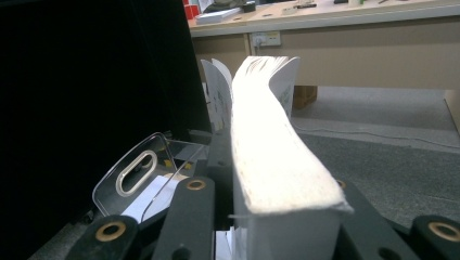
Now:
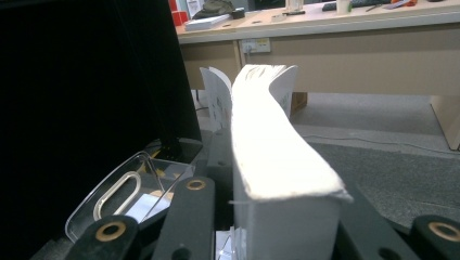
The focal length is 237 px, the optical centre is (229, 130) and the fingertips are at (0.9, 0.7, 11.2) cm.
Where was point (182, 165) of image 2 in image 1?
[197, 145]
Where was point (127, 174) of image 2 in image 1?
[144, 153]
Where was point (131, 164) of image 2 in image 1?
[147, 144]
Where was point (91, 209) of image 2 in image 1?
[113, 183]
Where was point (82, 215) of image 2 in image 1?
[106, 186]
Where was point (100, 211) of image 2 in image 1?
[121, 185]
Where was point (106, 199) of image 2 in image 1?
[127, 174]
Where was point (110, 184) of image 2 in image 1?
[129, 161]
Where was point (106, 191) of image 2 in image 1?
[126, 167]
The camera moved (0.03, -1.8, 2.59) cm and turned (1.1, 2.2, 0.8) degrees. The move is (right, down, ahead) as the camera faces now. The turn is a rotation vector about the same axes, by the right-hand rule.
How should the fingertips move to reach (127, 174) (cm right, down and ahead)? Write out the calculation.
Same point in image 1: (144, 153)
Lens distortion: small
Without the rotation = (144, 153) rotated by (-1.1, -2.2, -0.8) degrees = (134, 159)
Parallax in y = 159 - 174 = -15 px
Pixels from centre = 159 - 130 = 29 px
Depth = (focal length * move down - pixels from centre * move ahead) / parallax = (237 * (-1.8) - 29 * 2.59) / (-15) = (-426.6 - 75.11) / (-15) = -501.71 / (-15) = 33.4 cm
Right of the camera ≈ -14.5 cm
Down from the camera ≈ 6.4 cm
From the fingertips = (right, down, depth) - fingertips = (-14.5, 6.4, 33.4) - (0.9, 0.7, 11.2) = (-15.4, 5.7, 22.2) cm
Between the fingers? no
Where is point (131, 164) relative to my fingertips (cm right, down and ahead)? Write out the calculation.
Same point in image 1: (147, 144)
Lens distortion: small
Without the rotation = (147, 144) rotated by (-1.1, -2.2, -0.8) degrees = (137, 150)
Parallax in y = 150 - 164 = -14 px
Pixels from centre = 150 - 130 = 20 px
Depth = (focal length * move down - pixels from centre * move ahead) / parallax = (237 * (-1.8) - 20 * 2.59) / (-14) = (-426.6 - 51.8) / (-14) = -478.4 / (-14) = 34.2 cm
Right of the camera = (x - centre x) * depth / focal length = (131 - 229) * 34.2 / 237 = -14.1 cm
Down from the camera = (y - centre y) * depth / focal length = (164 - 130) * 34.2 / 237 = 4.9 cm
From the fingertips = (right, down, depth) - fingertips = (-14.1, 4.9, 34.2) - (0.9, 0.7, 11.2) = (-15.0, 4.2, 23.0) cm
Between the fingers? no
